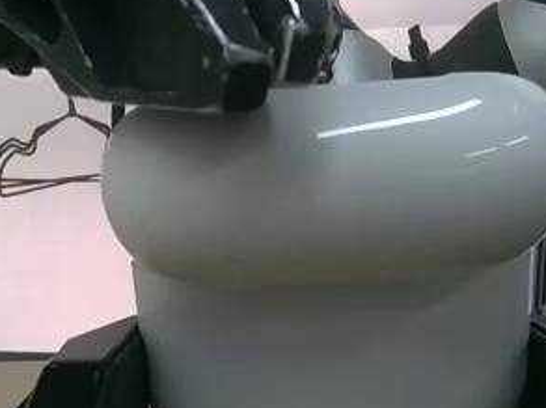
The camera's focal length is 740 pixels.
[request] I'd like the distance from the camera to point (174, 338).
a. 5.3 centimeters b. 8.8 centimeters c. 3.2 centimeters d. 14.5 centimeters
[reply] b
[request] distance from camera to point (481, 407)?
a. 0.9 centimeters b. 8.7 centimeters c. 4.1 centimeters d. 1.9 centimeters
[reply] b
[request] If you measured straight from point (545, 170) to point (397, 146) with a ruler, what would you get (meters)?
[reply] 0.016 meters.
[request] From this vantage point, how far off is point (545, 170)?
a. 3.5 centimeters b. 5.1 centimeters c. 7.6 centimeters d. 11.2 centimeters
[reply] c
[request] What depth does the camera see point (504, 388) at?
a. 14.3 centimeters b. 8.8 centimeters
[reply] b
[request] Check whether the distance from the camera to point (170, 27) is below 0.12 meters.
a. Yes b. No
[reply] a
